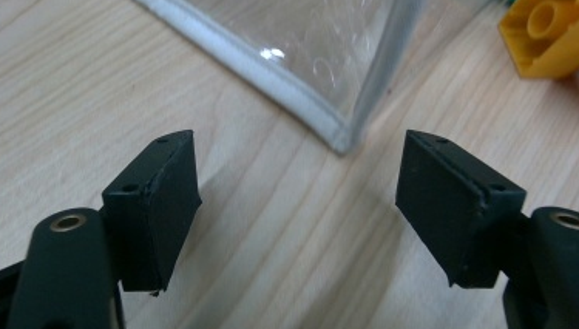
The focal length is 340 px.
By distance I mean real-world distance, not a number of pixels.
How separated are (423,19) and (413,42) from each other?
0.017 meters

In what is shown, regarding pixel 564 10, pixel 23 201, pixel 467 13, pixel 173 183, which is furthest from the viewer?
pixel 467 13

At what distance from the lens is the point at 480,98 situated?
0.130m

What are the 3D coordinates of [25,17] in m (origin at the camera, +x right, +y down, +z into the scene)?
(-0.104, -0.058, 0.127)

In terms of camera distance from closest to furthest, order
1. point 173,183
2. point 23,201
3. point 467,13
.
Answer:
point 173,183
point 23,201
point 467,13

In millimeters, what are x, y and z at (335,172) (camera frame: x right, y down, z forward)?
(15, 3, 112)

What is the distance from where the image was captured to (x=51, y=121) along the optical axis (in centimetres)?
11.0

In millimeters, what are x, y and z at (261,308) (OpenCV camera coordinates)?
(-8, 40, 92)

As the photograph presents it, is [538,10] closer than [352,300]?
No

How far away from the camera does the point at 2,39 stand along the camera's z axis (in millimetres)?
121

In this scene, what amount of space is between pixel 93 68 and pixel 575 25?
170 mm

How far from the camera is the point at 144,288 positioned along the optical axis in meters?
0.070

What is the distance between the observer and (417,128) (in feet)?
0.397

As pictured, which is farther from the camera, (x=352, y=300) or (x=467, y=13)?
(x=467, y=13)

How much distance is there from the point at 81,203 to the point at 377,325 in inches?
3.71

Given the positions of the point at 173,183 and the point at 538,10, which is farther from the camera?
the point at 538,10

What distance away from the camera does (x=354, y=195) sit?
0.109 metres

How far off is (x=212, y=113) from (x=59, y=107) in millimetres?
53

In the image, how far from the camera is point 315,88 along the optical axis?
122 mm

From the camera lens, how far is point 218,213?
0.336 ft

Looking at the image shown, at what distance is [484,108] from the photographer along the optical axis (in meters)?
0.128

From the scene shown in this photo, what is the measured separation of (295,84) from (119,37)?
72 mm

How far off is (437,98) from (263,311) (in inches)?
3.85
